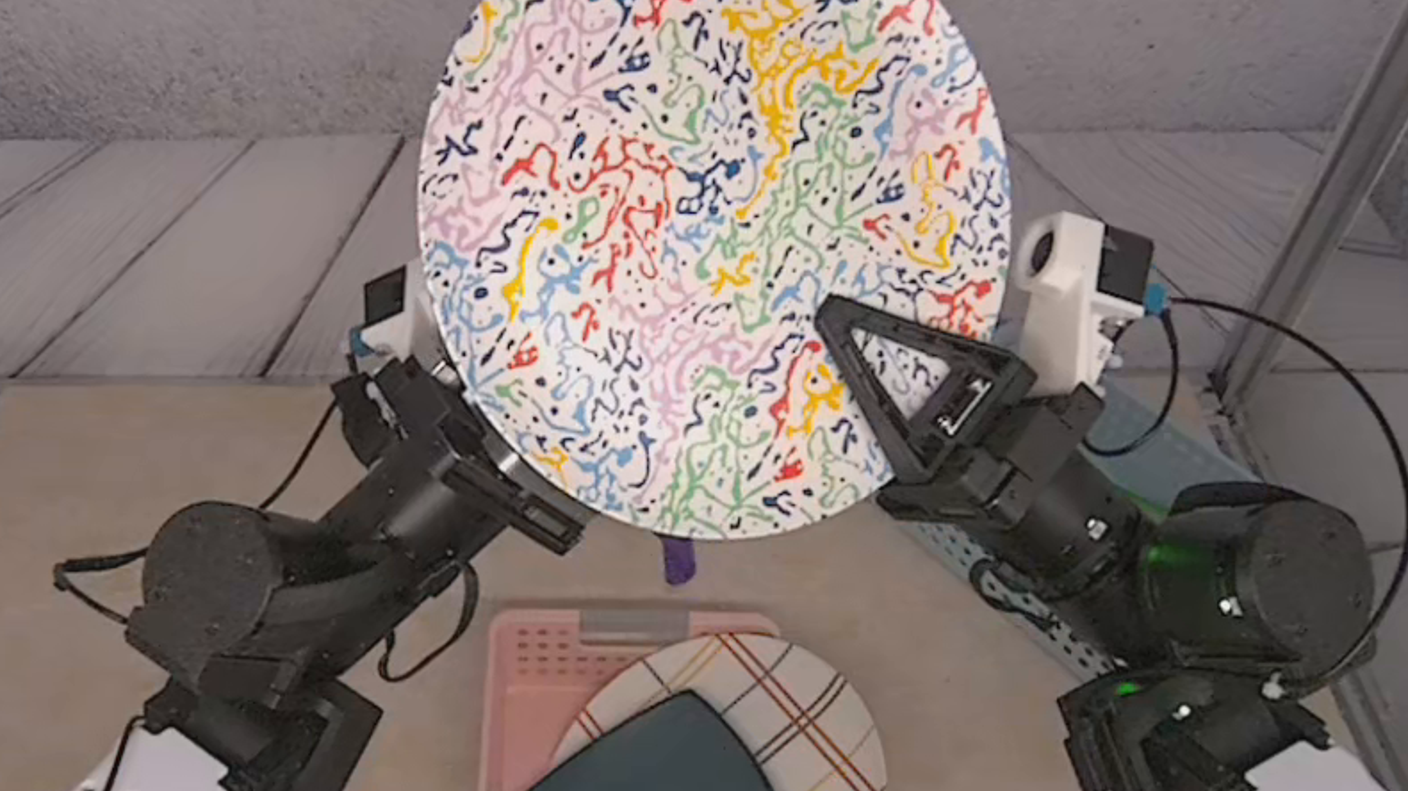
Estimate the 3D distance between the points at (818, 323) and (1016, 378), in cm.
8.2
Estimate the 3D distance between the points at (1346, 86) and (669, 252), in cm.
80.7
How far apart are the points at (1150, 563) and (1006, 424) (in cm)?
7.9
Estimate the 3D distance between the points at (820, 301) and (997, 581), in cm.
14.2
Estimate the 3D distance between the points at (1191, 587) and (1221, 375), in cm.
86.5
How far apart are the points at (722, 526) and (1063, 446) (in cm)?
13.4
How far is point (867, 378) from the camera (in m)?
0.546
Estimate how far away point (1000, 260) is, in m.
0.563
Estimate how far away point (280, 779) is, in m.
0.542
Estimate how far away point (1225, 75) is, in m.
1.047
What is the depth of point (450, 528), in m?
0.553
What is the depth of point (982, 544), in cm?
55.6
